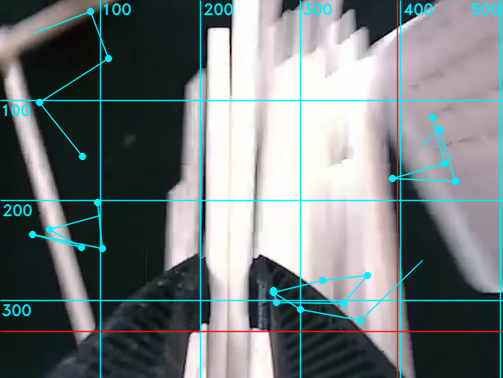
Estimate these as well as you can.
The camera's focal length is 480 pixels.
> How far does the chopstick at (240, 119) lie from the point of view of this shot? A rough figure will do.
By my estimate, the chopstick at (240, 119) is 135 mm from the camera.
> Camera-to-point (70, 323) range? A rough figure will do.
Point (70, 323) is at a depth of 200 mm.
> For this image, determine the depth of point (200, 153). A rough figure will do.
Relative to the camera, point (200, 153) sits at a depth of 212 mm.
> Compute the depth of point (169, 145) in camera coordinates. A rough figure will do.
Relative to the camera, point (169, 145) sits at a depth of 210 mm.
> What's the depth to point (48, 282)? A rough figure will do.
The distance from the camera to point (48, 282) is 199 mm.
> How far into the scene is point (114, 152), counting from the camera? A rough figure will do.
Point (114, 152) appears at a camera distance of 206 mm.
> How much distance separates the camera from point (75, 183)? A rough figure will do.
The distance from the camera to point (75, 183) comes out to 203 mm.
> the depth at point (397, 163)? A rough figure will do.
By my estimate, point (397, 163) is 227 mm from the camera.
